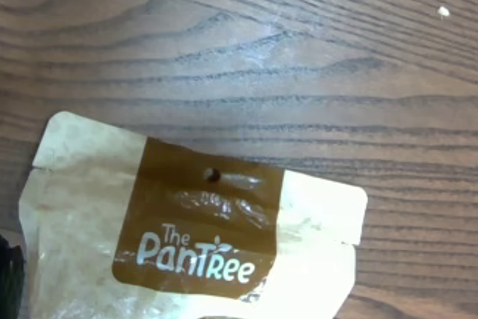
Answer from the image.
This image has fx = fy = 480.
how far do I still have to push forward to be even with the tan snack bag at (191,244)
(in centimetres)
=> Roughly 8.5 cm ahead of the tips.
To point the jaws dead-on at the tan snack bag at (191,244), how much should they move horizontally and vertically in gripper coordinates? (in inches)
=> Move 0.8 in left and 3.1 in down.
